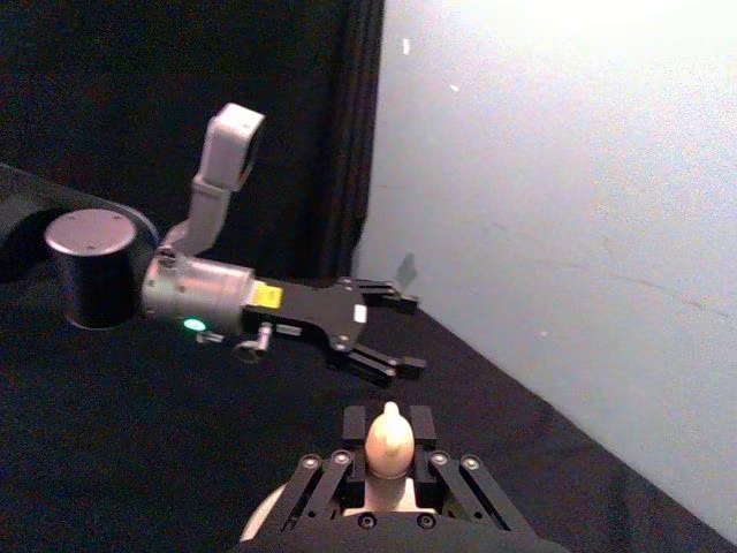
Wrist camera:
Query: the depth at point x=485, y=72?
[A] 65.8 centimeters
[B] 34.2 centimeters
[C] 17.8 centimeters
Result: A
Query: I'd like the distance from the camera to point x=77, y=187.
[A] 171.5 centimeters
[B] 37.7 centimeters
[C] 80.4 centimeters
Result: C
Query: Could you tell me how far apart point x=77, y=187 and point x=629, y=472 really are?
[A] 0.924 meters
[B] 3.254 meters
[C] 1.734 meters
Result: A
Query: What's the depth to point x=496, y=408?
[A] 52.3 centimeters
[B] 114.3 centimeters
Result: A
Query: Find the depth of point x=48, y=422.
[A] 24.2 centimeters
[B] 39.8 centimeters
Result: B
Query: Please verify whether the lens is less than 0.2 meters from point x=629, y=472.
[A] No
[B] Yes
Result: A
